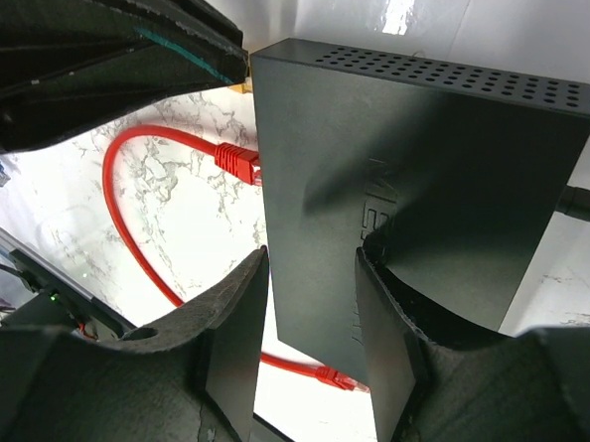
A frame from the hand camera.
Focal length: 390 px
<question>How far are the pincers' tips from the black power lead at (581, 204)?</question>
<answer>9.2 centimetres.</answer>
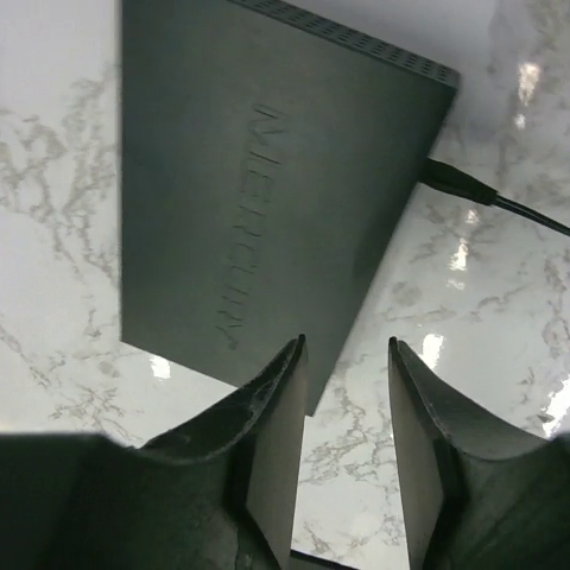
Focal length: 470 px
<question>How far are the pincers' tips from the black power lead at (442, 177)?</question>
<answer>6.4 centimetres.</answer>
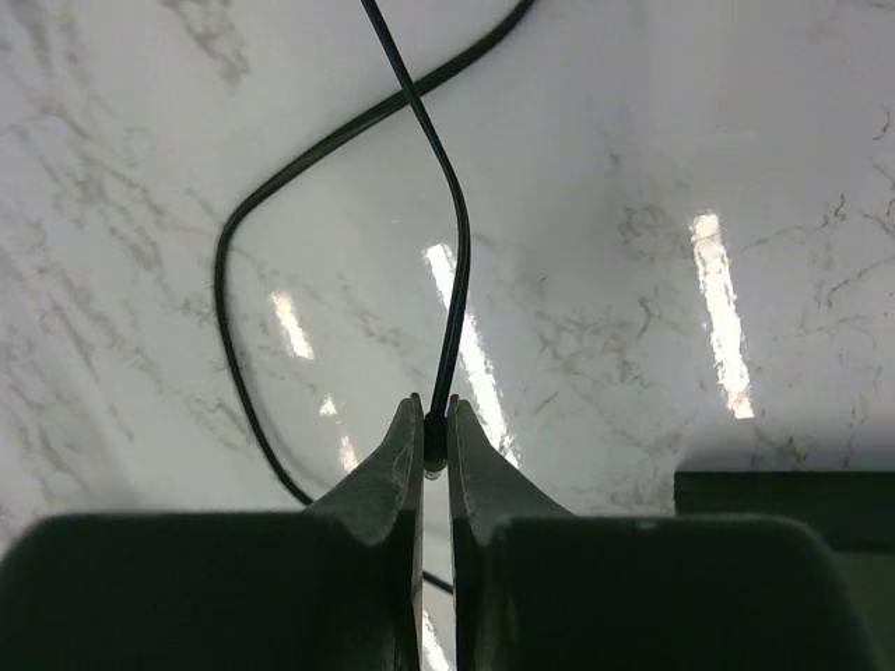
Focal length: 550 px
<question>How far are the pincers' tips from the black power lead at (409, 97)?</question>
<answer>10.2 centimetres.</answer>
